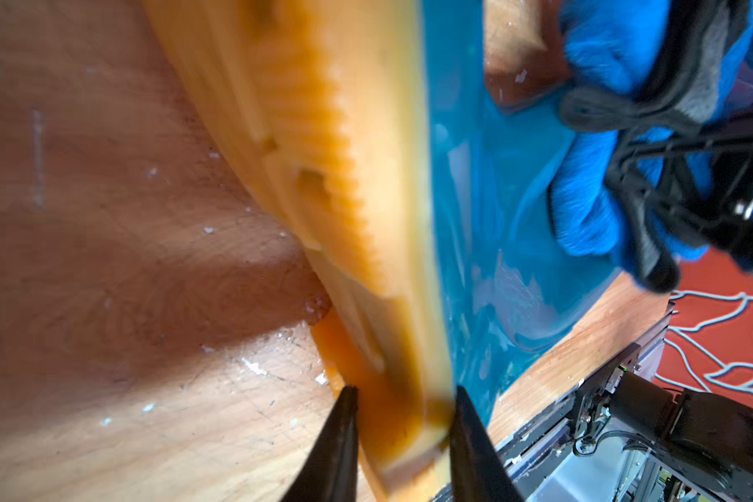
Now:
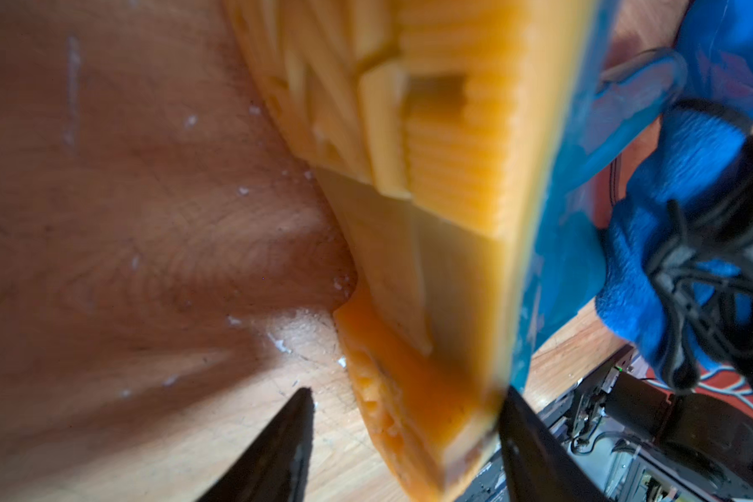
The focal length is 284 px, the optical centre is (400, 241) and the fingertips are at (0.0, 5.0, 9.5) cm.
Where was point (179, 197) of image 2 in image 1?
[146, 241]
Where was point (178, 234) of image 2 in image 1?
[147, 275]
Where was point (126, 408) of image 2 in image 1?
[109, 434]
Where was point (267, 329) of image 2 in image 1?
[241, 354]
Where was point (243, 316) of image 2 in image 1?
[216, 345]
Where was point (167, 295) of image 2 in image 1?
[140, 330]
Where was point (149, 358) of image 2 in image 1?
[127, 388]
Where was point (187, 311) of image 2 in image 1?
[161, 344]
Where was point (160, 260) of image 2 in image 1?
[131, 299]
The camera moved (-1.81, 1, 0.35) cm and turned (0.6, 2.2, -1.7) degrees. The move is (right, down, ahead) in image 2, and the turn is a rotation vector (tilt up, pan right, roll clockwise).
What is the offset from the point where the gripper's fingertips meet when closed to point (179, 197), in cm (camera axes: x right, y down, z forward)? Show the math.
Match in image 1: (146, 241)
Lens distortion: small
Without the rotation = (146, 241) rotated by (-0.6, -2.2, 1.7) degrees = (126, 236)
Parallax in x = 126 - 179 = -53 px
Pixels from centre = 126 - 400 = -274 px
Depth = (focal length × move right - pixels from centre × move ahead) / parallax = (284 × (-1.81) - (-274) × 0.35) / (-53) = (-514.04 - (-95.9)) / (-53) = -418.14 / (-53) = 7.9 cm
Right of the camera = (x - centre x) × depth / focal length = (179 - 400) × 7.9 / 284 = -6.1 cm
Down from the camera = (y - centre y) × depth / focal length = (197 - 241) × 7.9 / 284 = -1.2 cm
From the fingertips = (right, down, depth) - fingertips = (-6.1, -1.2, 7.9) - (0.0, 5.0, 9.5) = (-6.1, -6.2, -1.6) cm
Between the fingers? no
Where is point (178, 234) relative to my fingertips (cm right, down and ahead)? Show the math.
Match in image 1: (147, 275)
Lens distortion: small
Without the rotation = (147, 275) rotated by (-0.6, -2.2, 1.7) degrees = (125, 271)
Parallax in x = 125 - 178 = -53 px
Pixels from centre = 125 - 400 = -275 px
Depth = (focal length × move right - pixels from centre × move ahead) / parallax = (284 × (-1.81) - (-275) × 0.35) / (-53) = (-514.04 - (-96.25)) / (-53) = -417.79 / (-53) = 7.9 cm
Right of the camera = (x - centre x) × depth / focal length = (178 - 400) × 7.9 / 284 = -6.2 cm
Down from the camera = (y - centre y) × depth / focal length = (234 - 241) × 7.9 / 284 = -0.2 cm
From the fingertips = (right, down, depth) - fingertips = (-6.2, -0.2, 7.9) - (0.0, 5.0, 9.5) = (-6.2, -5.2, -1.6) cm
Between the fingers? no
